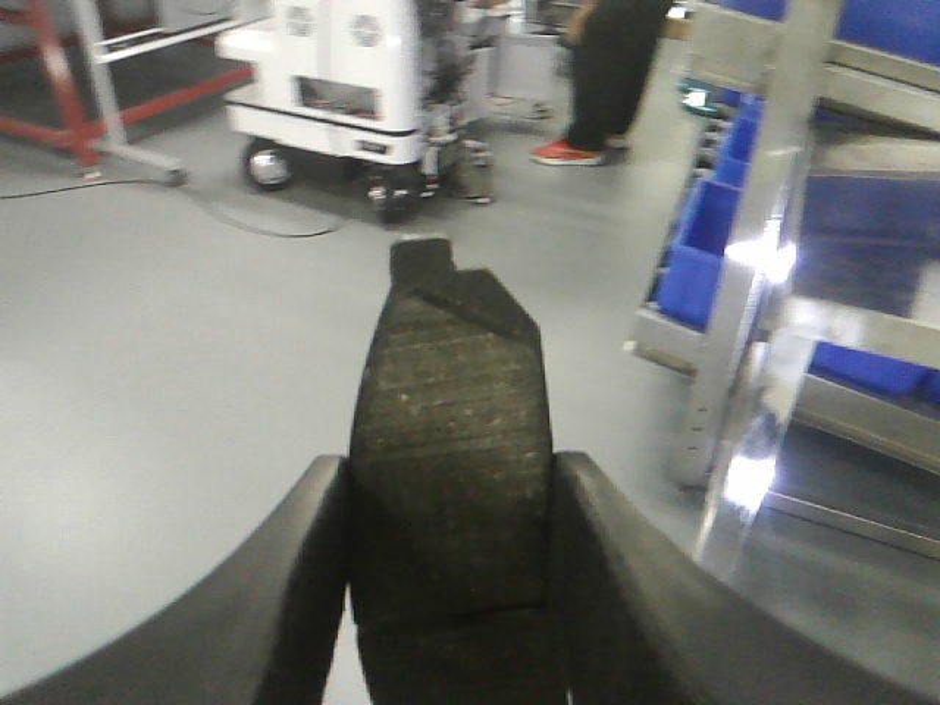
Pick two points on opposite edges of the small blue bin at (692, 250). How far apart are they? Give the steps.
Actual size ≈ 8.4 cm
Opposite edges: (671, 245), (721, 258)
Size in the image = sqrt((721 - 671)^2 + (258 - 245)^2) = 52 px
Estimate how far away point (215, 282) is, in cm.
210.8
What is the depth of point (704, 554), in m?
0.909
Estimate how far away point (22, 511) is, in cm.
141.2
